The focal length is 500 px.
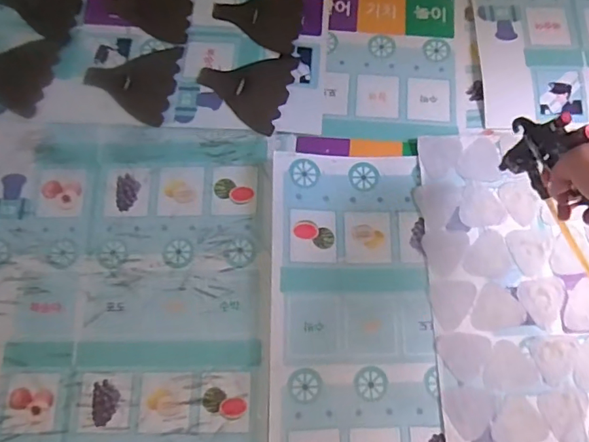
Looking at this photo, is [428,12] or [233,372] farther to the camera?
[428,12]

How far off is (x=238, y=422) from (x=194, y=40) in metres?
0.507

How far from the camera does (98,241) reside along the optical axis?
661 mm

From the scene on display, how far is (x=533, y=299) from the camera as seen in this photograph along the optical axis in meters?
0.590

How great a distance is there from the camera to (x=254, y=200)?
641mm

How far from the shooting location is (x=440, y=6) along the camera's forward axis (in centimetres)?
70.2

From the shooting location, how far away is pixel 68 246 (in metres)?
0.665

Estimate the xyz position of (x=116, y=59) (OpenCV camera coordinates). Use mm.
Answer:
(-243, -223, 704)

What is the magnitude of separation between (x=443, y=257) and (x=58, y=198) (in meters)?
0.503

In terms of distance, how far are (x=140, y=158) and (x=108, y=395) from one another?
0.980 feet

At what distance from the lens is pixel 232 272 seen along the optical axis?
24.68 inches

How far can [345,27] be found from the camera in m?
0.706

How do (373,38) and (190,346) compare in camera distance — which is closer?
(190,346)

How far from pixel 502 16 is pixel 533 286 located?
0.386m

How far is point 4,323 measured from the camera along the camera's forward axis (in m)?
0.652

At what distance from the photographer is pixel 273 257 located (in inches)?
23.92

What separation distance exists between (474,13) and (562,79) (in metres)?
0.157

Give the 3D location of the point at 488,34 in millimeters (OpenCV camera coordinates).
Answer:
(277, -266, 684)

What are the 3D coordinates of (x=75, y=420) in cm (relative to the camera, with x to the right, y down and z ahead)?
(-25.8, 23.7, 61.5)

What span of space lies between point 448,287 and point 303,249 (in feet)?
0.610

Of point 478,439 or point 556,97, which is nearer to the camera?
point 478,439
